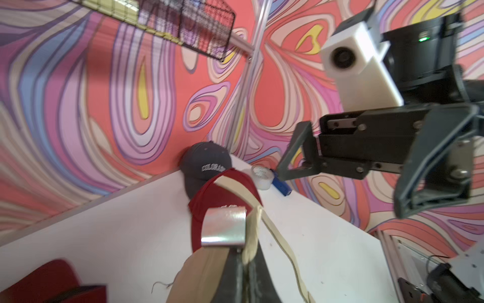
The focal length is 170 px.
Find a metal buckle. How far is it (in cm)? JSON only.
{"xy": [223, 227], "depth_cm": 8.1}
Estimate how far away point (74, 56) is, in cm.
30.6
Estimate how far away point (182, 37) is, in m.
0.46
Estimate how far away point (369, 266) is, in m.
0.49
